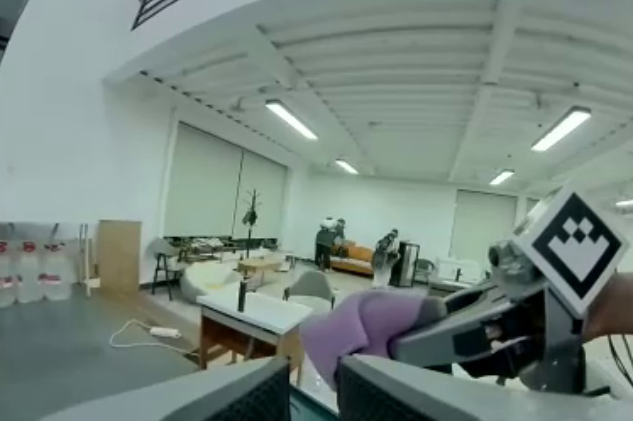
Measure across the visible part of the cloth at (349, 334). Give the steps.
Real size ≈ 10.5 cm
Endpoints: (310, 359), (418, 292)
Size in pixels = sqrt((418 - 310)^2 + (359 - 292)^2) = 127 px
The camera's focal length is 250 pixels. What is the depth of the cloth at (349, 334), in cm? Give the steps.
Depth = focal length * real size / size in pixels = 250 * 10.5 / 127 = 20.7 cm
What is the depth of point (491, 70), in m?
1.574
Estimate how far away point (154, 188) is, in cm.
318.6
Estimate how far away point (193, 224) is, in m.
3.953
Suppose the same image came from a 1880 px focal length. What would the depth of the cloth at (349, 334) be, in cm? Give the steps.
Depth = focal length * real size / size in pixels = 1880 * 10.5 / 127 = 155.4 cm
